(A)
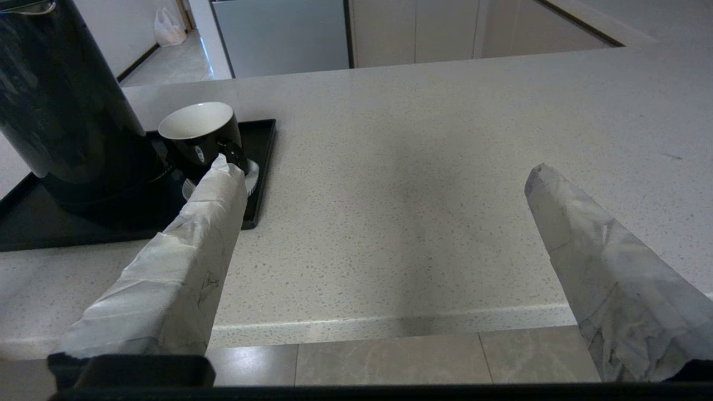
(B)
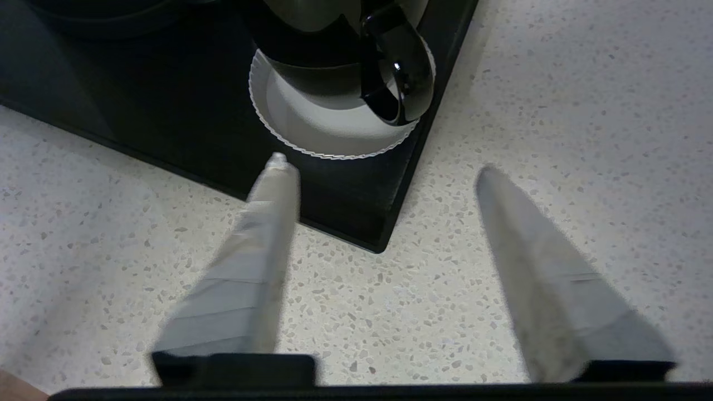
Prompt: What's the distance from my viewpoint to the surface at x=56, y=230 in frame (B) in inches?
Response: 7.5 in.

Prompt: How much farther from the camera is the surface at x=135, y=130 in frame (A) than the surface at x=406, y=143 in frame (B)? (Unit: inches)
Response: 10.8 in.

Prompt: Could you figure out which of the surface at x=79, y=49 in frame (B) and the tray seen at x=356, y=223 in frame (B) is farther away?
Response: The surface at x=79, y=49 in frame (B).

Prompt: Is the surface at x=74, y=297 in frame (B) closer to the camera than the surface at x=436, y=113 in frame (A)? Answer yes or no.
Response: Yes.

